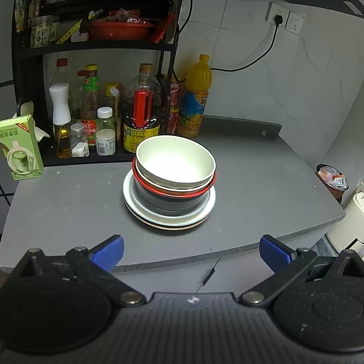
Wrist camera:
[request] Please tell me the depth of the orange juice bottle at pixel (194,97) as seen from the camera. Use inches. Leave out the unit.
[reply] 24
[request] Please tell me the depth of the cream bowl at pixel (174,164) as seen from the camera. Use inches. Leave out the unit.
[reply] 17
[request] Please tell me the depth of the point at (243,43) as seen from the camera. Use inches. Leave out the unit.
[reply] 23
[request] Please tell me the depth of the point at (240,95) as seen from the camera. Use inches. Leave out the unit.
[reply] 29
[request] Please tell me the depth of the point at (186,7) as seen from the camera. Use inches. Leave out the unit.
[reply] 18
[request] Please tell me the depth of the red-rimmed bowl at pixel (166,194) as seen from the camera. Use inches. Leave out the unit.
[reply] 14
